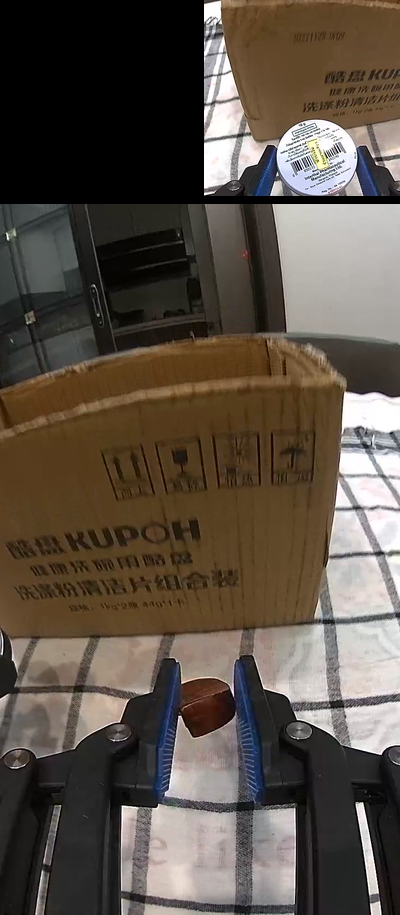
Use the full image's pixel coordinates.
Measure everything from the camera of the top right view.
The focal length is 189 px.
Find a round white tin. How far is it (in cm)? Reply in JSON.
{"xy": [317, 157], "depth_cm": 10.7}
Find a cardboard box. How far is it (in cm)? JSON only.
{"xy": [343, 59], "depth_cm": 13.1}
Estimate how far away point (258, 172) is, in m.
0.09
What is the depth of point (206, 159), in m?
0.18
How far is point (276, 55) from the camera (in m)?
0.12
